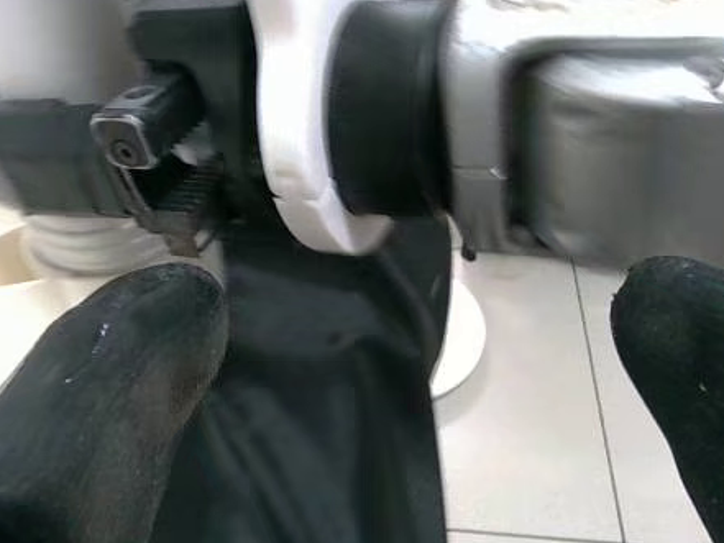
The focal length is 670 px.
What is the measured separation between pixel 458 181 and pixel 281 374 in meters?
0.098

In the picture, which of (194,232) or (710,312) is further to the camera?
(194,232)

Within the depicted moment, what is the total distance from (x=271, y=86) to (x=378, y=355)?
0.364 ft

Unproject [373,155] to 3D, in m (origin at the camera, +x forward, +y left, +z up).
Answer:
(0.112, -0.002, 0.020)

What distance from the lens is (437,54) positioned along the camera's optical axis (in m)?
0.106

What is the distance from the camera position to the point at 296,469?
0.571ft

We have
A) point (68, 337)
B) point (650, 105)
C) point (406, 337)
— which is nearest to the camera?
point (68, 337)

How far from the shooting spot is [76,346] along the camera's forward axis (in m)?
0.069

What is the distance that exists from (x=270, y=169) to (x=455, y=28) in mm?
38

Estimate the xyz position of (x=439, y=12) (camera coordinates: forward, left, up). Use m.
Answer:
(0.109, -0.013, 0.043)

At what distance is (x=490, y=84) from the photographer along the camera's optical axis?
0.335ft

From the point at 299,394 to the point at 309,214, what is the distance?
8.3 cm

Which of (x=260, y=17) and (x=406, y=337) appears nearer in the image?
(x=260, y=17)

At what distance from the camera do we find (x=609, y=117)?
0.317ft

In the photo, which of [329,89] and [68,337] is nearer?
[68,337]

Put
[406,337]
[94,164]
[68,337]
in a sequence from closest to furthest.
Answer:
1. [68,337]
2. [94,164]
3. [406,337]

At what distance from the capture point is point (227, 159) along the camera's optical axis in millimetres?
124

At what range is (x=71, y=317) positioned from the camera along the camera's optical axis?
0.077 m

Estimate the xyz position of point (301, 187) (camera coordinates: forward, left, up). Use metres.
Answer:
(0.113, 0.010, 0.014)

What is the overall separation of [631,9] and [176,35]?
0.074m

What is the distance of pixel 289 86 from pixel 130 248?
0.278 feet

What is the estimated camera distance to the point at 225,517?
162 millimetres

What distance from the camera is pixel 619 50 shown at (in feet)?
0.320
